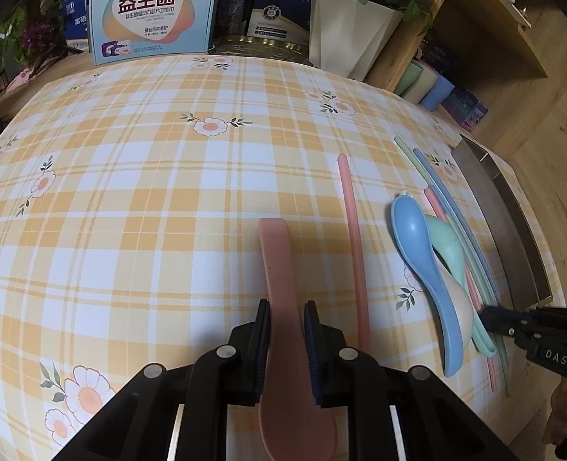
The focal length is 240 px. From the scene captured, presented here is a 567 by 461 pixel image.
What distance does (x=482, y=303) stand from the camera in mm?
170

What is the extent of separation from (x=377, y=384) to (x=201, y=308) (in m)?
0.096

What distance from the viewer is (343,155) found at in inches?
8.43

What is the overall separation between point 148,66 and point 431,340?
1.534 ft

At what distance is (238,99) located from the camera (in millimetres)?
233

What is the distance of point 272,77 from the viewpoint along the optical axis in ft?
0.937

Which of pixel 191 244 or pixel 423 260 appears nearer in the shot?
pixel 191 244

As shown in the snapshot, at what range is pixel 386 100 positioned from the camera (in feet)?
1.140

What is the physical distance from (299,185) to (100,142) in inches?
7.34

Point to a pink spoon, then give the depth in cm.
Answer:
[282,275], 13.4 cm

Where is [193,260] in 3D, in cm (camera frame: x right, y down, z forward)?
(-5.2, 1.7, 13.2)

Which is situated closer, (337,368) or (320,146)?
(337,368)

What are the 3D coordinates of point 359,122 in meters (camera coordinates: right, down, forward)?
(0.094, -0.135, 0.268)

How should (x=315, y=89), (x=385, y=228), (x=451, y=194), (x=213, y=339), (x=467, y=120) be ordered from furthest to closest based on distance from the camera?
(x=467, y=120), (x=315, y=89), (x=451, y=194), (x=385, y=228), (x=213, y=339)

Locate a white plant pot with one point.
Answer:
(349,32)

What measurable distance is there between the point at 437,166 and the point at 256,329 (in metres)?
0.315

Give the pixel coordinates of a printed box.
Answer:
[154, 20]

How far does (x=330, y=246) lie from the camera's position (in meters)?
0.160

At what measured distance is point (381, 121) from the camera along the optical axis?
289 mm

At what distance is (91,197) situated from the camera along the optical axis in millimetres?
134
